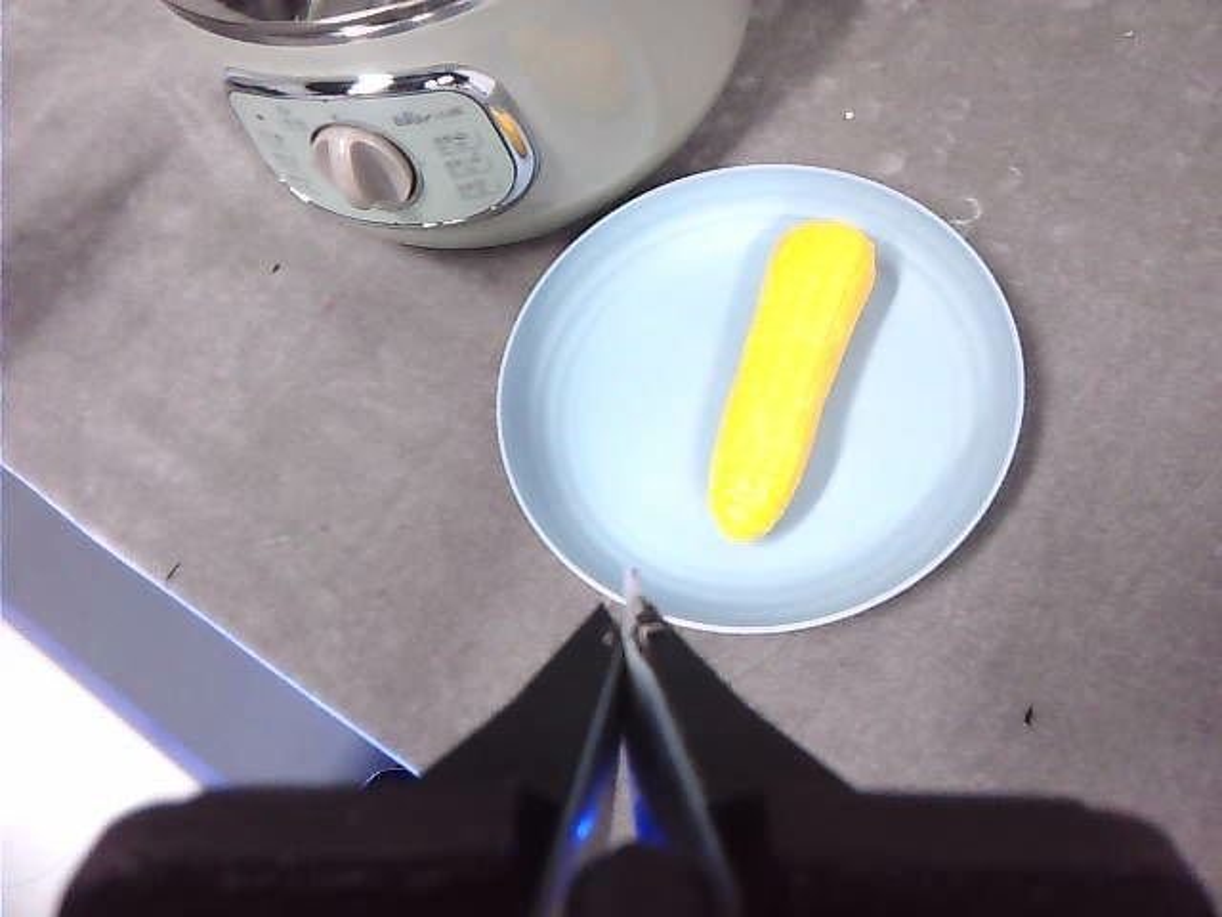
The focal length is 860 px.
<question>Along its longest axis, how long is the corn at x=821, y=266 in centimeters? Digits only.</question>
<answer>13.1</answer>
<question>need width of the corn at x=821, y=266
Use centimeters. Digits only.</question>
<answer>3.5</answer>
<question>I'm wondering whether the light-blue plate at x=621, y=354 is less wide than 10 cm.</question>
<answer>no</answer>
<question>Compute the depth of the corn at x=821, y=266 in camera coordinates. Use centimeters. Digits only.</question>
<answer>33.0</answer>
